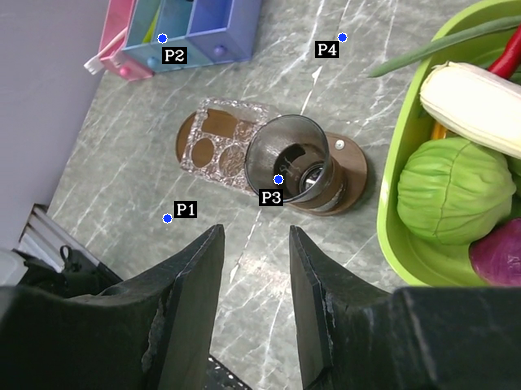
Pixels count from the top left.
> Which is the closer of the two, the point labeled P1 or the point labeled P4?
point labeled P4
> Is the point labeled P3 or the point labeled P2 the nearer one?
point labeled P3
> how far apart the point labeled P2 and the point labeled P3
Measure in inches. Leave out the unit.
14.2
